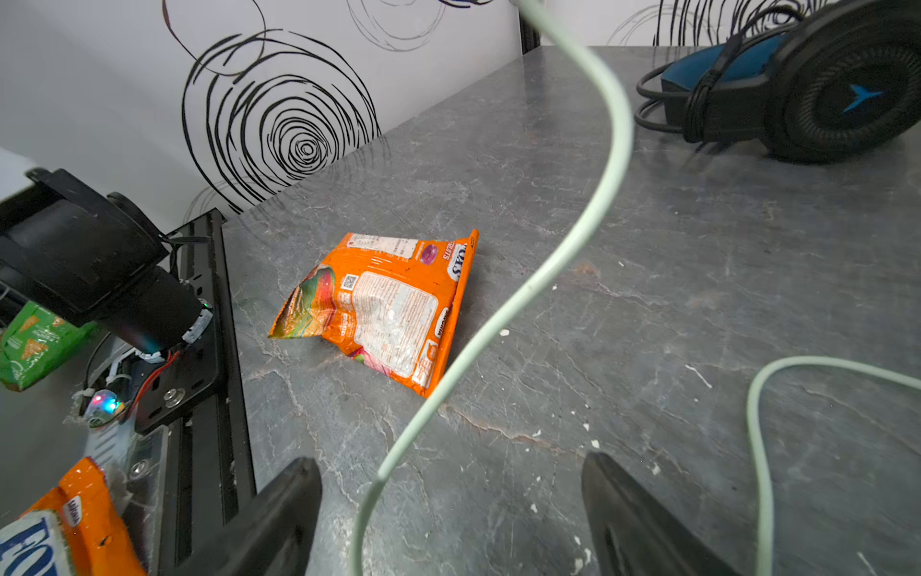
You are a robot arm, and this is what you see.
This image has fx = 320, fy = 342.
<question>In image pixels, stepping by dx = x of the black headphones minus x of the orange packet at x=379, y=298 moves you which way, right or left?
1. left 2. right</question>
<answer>2.</answer>
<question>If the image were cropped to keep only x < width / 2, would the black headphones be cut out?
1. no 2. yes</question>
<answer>2.</answer>
